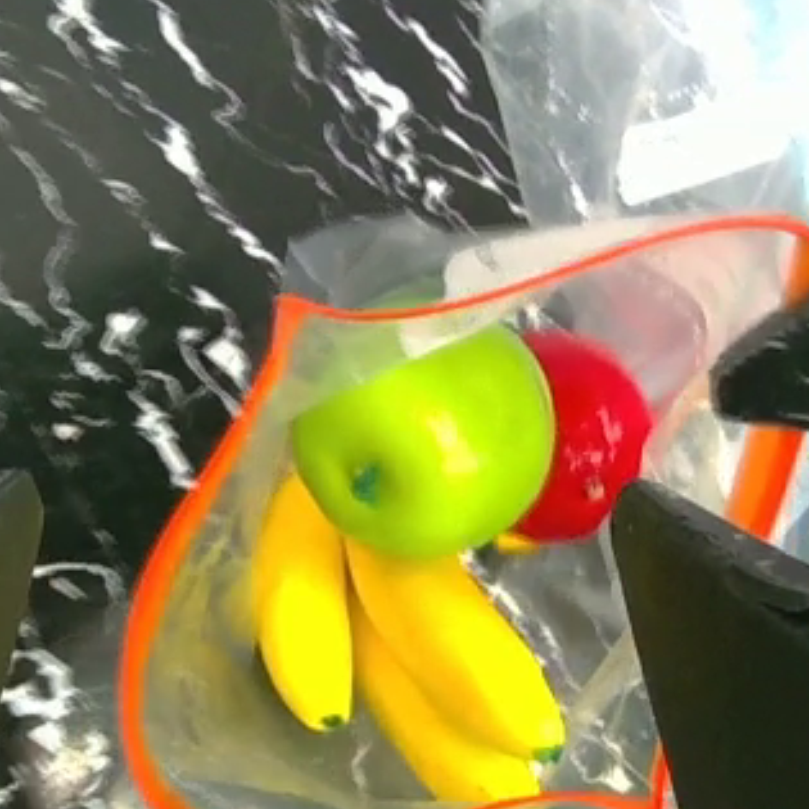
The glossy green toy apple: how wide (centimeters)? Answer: approximately 6.9 cm
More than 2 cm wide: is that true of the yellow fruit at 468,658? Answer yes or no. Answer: yes
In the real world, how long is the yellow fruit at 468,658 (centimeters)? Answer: approximately 7.0 cm
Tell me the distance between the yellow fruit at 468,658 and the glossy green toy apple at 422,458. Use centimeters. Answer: approximately 6.4 cm
